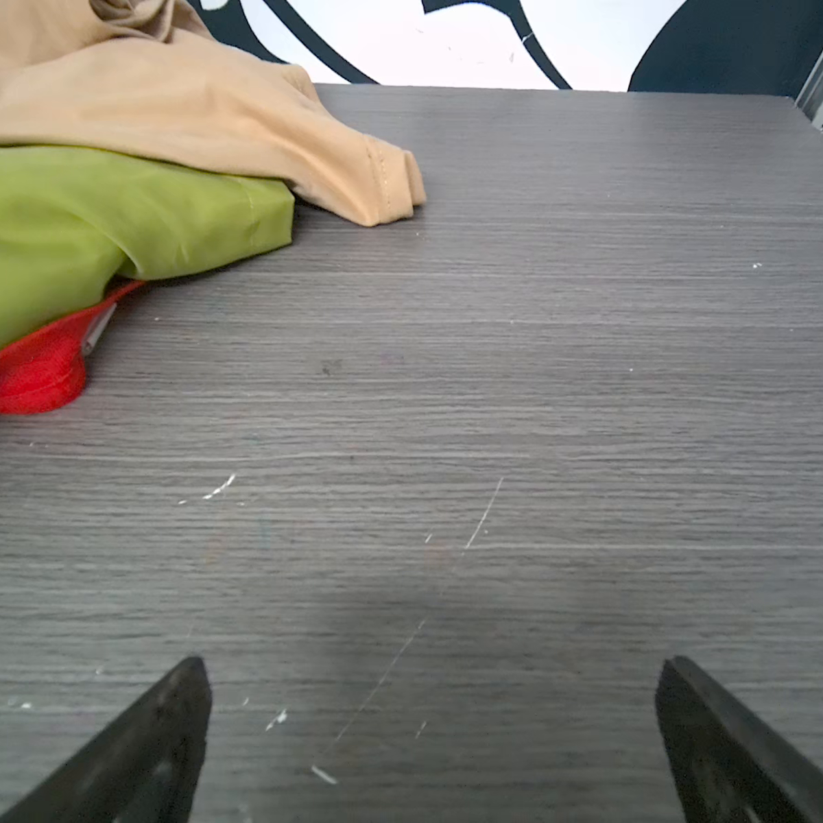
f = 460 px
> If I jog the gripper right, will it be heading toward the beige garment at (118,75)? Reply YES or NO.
NO
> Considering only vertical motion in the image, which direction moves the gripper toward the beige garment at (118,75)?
up
